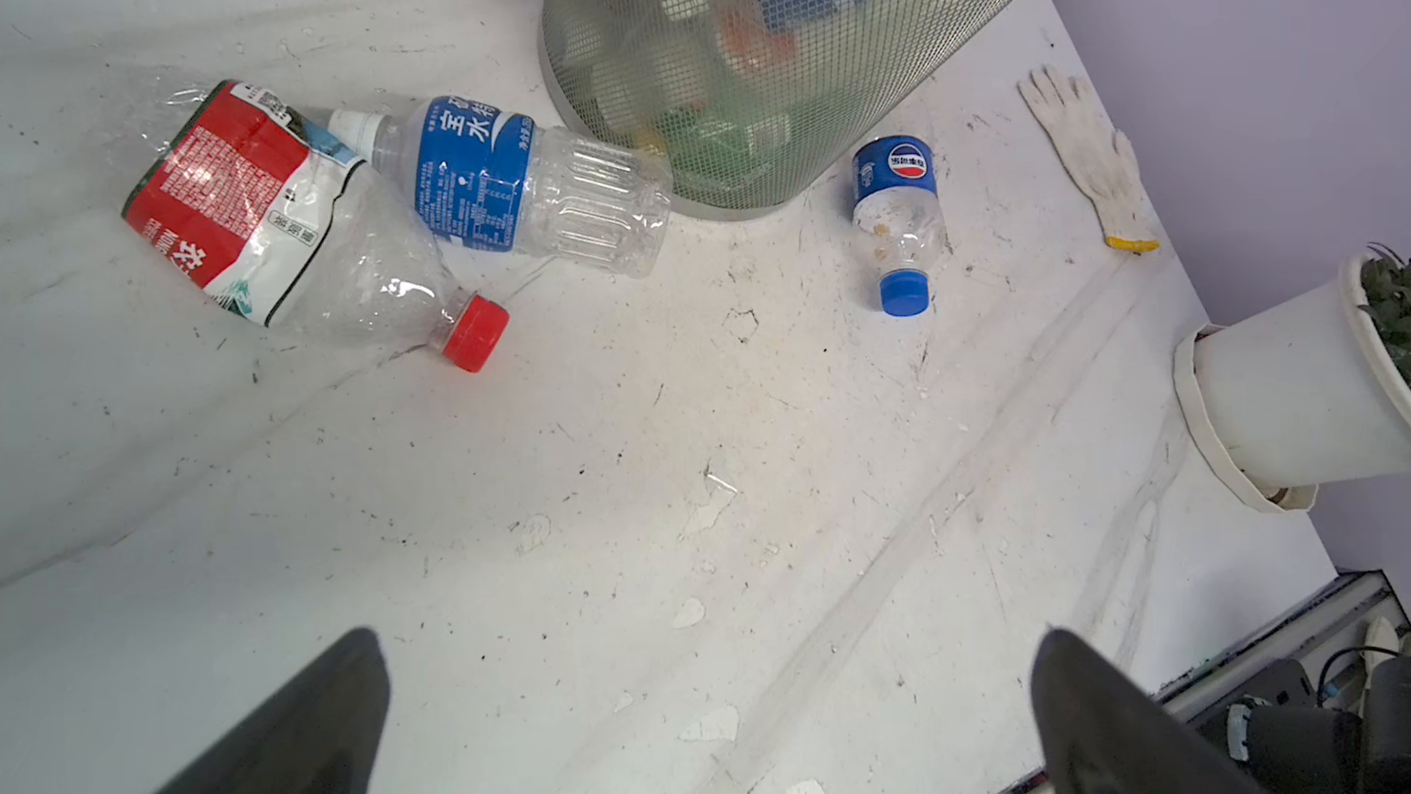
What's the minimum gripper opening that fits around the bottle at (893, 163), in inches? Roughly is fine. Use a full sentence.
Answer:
The bottle at (893, 163) has a width of 2 inches.
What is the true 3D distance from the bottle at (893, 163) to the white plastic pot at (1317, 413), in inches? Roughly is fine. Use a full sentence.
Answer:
The Euclidean distance from the bottle at (893, 163) to the white plastic pot at (1317, 413) measures 15 inches.
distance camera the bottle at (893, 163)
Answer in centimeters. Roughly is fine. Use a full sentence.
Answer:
Seen from the camera, the bottle at (893, 163) lies at a depth of 44 centimeters.
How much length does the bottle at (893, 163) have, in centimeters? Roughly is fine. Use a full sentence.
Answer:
The physical length of the bottle at (893, 163) comes to roughly 12 centimeters.
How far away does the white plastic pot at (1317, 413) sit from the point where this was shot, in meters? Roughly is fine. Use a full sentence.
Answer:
From where the picture was taken, the white plastic pot at (1317, 413) is about 0.49 meters away.
